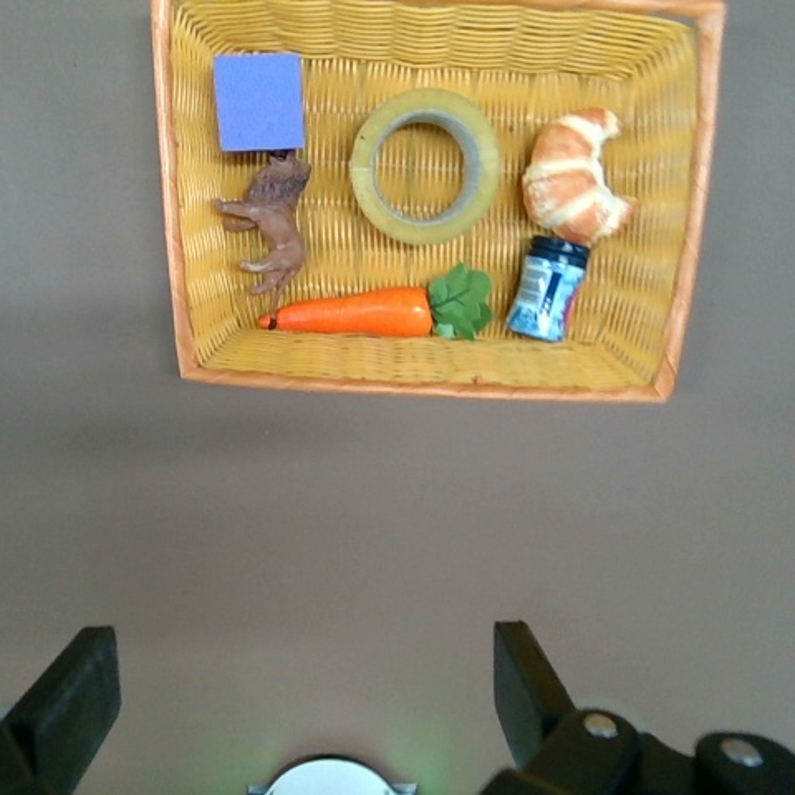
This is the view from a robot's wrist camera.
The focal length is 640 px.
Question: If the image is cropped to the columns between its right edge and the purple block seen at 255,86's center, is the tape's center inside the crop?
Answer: yes

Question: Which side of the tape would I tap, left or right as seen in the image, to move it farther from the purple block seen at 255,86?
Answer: left

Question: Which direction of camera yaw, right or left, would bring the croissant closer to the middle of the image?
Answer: right

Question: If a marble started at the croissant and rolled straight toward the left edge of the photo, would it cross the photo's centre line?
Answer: yes

